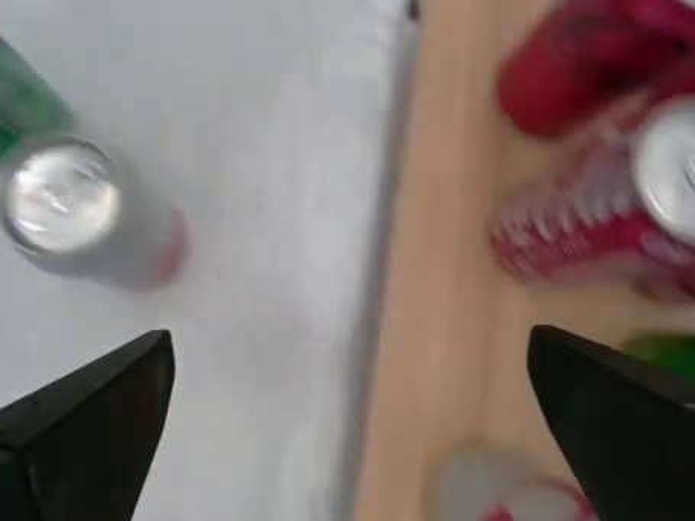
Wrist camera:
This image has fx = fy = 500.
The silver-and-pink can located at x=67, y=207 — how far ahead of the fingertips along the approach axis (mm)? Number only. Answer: 115
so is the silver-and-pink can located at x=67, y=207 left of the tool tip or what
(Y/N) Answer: Y
